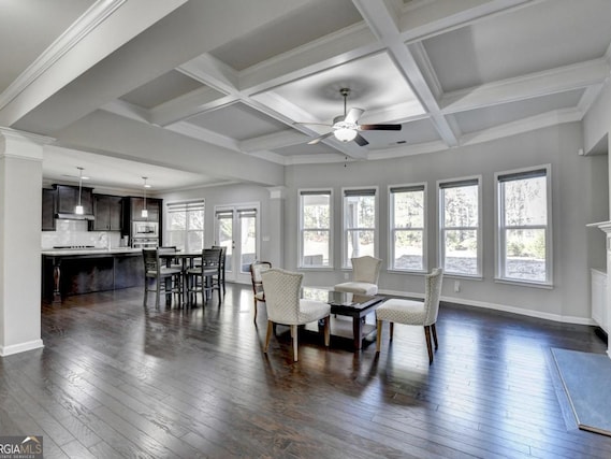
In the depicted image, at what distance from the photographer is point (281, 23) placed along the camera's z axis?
103 inches

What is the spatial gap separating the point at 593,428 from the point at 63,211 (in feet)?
34.8

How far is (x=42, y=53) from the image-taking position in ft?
8.84

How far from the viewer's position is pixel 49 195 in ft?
28.0

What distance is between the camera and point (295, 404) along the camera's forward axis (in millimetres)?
2442

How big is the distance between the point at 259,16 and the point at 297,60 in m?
1.43

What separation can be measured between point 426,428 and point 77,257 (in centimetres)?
724

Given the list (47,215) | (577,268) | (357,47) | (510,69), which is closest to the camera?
(357,47)

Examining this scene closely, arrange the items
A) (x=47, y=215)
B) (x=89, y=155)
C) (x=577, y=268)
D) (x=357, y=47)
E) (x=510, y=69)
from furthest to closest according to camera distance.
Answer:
(x=47, y=215)
(x=89, y=155)
(x=577, y=268)
(x=510, y=69)
(x=357, y=47)

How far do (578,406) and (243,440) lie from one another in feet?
7.81

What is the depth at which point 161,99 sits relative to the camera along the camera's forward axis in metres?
4.10

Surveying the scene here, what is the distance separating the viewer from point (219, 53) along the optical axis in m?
3.06

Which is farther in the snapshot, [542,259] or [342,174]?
[342,174]

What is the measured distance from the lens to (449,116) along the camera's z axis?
451 cm

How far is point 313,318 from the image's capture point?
348cm

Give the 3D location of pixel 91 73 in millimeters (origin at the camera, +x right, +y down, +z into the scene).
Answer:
(-1463, -1070, 2298)

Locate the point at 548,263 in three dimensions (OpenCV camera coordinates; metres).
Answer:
(3.53, 0.50, 4.59)

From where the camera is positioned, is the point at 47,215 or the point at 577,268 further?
the point at 47,215

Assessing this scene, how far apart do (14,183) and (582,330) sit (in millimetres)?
6896

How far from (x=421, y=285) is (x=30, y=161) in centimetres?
600

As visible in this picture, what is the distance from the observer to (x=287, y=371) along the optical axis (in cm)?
305

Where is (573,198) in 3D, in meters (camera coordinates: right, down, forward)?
(3.73, -0.43, 4.37)

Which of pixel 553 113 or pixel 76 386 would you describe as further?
pixel 553 113
